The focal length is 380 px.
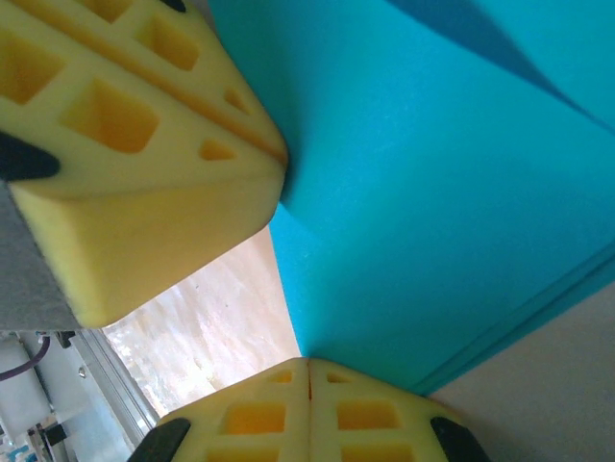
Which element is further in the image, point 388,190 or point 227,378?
point 227,378

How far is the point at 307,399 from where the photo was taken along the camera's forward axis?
0.070m

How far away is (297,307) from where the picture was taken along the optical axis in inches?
3.45

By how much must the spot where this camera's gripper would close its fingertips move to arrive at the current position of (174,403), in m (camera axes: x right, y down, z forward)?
(-0.065, 0.045, 0.087)

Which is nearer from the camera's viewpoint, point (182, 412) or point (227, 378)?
point (182, 412)

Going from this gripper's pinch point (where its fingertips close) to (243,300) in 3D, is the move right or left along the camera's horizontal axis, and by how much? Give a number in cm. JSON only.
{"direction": "left", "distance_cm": 1.9}

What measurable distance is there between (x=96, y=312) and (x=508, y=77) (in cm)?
6.6

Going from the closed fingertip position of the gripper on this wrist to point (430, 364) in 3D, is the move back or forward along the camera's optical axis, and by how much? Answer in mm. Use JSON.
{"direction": "back", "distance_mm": 27}

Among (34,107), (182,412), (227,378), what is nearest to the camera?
(34,107)

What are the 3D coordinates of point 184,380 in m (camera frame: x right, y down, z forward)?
(-0.053, 0.062, 0.162)

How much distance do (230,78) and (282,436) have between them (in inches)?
2.44

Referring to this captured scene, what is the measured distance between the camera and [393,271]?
65mm

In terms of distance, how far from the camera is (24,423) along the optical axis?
63.3 centimetres

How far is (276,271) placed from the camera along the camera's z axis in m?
0.093

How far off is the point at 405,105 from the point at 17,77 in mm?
53

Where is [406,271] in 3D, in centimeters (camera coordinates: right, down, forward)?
(1.7, 0.6, 6.3)

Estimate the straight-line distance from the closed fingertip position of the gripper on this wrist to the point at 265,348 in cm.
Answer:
1.8

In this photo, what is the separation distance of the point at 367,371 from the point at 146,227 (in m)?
0.053

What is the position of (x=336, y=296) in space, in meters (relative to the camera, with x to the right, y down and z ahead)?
(0.006, 0.012, 0.077)

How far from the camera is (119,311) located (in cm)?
6.1

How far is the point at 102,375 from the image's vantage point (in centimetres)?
28.8

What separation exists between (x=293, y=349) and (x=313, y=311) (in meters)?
0.019

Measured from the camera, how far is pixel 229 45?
0.074m

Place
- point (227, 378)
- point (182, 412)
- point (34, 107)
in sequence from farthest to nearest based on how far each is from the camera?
1. point (227, 378)
2. point (182, 412)
3. point (34, 107)

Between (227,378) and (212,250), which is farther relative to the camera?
(227,378)

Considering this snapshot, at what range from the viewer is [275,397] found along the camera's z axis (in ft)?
0.233

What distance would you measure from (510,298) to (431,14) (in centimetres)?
4.0
